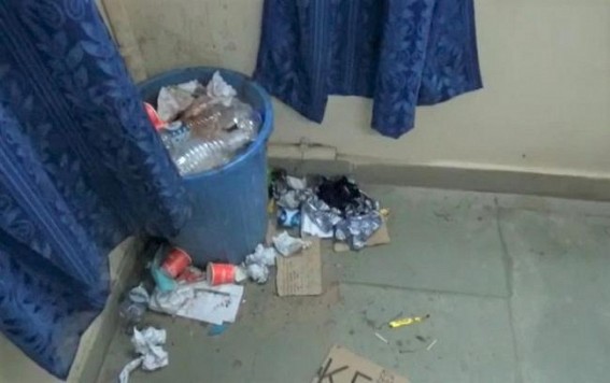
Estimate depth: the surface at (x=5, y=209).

1.768m

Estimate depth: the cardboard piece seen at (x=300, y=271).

2.527m

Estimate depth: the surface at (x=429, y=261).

2.540m

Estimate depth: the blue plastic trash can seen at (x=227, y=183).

2.294m

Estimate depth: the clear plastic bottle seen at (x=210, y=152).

2.333m

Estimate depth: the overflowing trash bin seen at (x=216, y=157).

2.335m

